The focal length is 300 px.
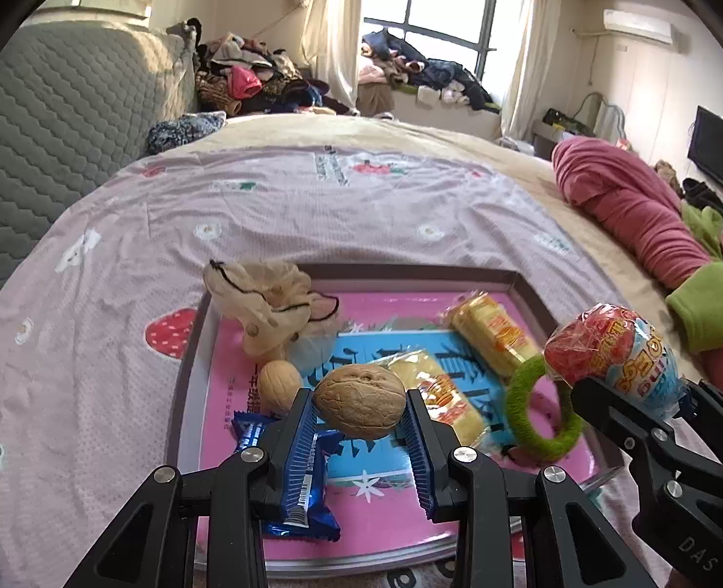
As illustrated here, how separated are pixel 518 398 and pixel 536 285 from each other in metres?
0.199

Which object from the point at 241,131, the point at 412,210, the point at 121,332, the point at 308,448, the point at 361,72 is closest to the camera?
the point at 308,448

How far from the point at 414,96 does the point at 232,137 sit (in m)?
1.994

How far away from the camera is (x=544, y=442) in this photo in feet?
0.520

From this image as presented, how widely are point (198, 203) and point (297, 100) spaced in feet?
4.599

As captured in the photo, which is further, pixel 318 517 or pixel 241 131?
pixel 241 131

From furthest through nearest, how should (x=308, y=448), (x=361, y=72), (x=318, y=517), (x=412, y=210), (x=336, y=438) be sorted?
(x=361, y=72), (x=412, y=210), (x=336, y=438), (x=318, y=517), (x=308, y=448)

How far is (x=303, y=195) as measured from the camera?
408 millimetres

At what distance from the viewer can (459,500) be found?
2.37 inches

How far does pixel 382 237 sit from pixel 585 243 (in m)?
0.463

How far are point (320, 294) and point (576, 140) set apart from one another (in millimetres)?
902

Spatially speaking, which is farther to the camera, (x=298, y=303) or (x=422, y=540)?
(x=298, y=303)

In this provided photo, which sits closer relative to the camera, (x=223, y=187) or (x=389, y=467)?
(x=389, y=467)

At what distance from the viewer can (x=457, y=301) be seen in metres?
0.282

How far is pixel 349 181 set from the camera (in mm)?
477

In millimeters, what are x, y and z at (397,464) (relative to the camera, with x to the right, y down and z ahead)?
(22, 104, 163)

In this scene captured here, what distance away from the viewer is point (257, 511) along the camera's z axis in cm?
6.0

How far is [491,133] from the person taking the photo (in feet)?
7.784

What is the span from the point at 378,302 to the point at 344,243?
83 millimetres

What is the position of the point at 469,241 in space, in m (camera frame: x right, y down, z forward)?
(0.138, -0.069, 0.365)

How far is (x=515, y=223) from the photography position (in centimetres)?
44.9

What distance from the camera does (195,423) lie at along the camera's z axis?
0.158 metres

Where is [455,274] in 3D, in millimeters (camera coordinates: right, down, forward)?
(91, -20, 285)
